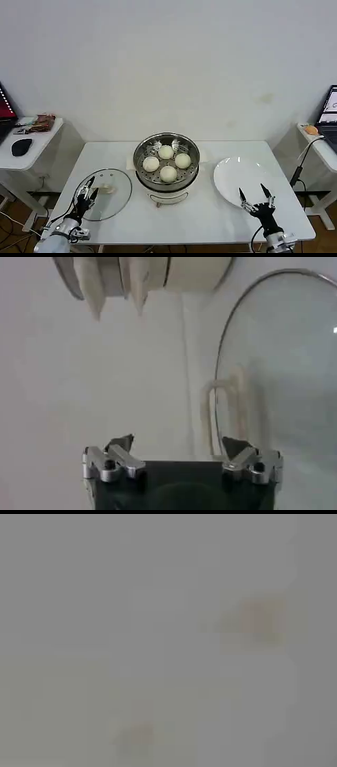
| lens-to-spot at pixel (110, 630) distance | 627 millimeters |
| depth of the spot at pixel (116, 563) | 632 millimeters |
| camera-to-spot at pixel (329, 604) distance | 649 millimeters |
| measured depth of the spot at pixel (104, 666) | 624 millimeters |
